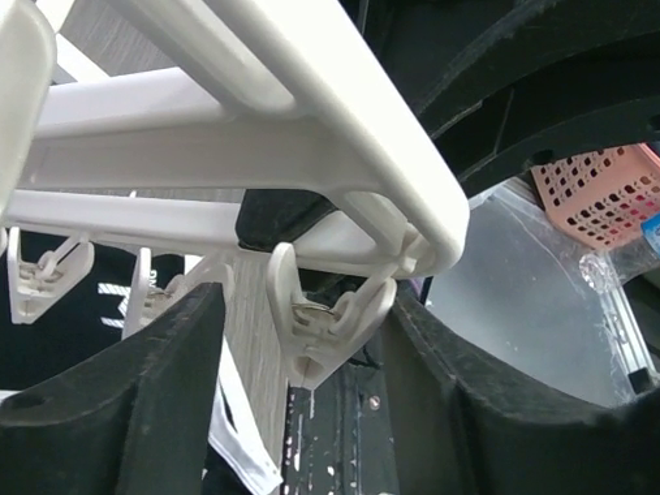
Prompt: Find the distance between the surface at column 290, row 477 and the surface at column 349, row 491. [centimetres] Answer in JSON.
Response: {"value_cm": 4.8}

Prompt: what depth is the surface at column 290, row 477 at
[centimetres] Answer in JSON.
Response: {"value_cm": 38.7}

Prompt: Depth to the surface at column 332, row 100, please. [centimetres] Answer in JSON.
Response: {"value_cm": 6.6}

